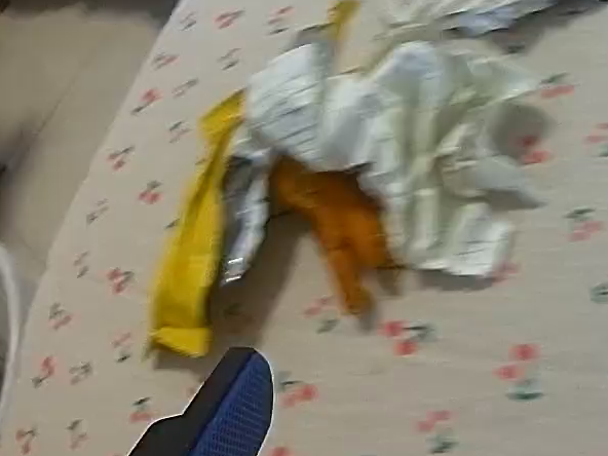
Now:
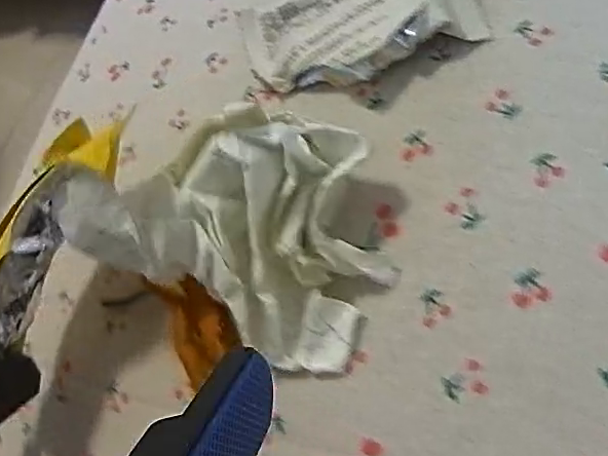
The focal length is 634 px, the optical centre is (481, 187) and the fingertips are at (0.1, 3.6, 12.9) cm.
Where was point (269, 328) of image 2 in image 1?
[422, 230]
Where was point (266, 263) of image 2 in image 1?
[431, 170]
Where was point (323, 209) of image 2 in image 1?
[489, 125]
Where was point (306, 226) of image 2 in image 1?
[472, 138]
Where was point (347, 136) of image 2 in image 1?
[504, 67]
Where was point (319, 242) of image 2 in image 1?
[482, 155]
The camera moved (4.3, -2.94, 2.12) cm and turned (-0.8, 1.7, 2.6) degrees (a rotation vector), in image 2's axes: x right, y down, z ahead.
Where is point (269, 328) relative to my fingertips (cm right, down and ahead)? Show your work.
Same point in image 1: (422, 230)
Lens distortion: too large to triangulate
Depth ~ 18.8 cm
Right of the camera ~ -6.7 cm
Down from the camera ~ 4.4 cm
Offset = (right, down, depth) - fingertips = (-6.7, 4.4, 18.8) - (0.1, 3.6, 12.9) = (-6.8, 0.8, 5.9) cm
Would the fingertips close on that exact spot? no
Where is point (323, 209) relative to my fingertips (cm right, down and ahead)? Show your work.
Same point in image 1: (489, 125)
Lens distortion: small
Corrected for the turn = (489, 125) rotated by (0.8, -1.7, -2.6) degrees = (467, 116)
Disparity in x = 467 - 323 = 144 px
Pixels from centre = 467 - 481 = -14 px
Depth = (focal length * move right - pixels from centre * move ahead) / disparity = (634 * 4.3 - (-14) * 2.12) / 144 = (2726.2 - (-29.68)) / 144 = 2755.88 / 144 = 19.1 cm
Right of the camera = (x - centre x) * depth / focal length = (323 - 481) * 19.1 / 634 = -4.8 cm
Down from the camera = (y - centre y) * depth / focal length = (209 - 187) * 19.1 / 634 = 0.7 cm
Offset = (right, down, depth) - fingertips = (-4.8, 0.7, 19.1) - (0.1, 3.6, 12.9) = (-4.9, -2.9, 6.2) cm
Would the fingertips close on that exact spot? no
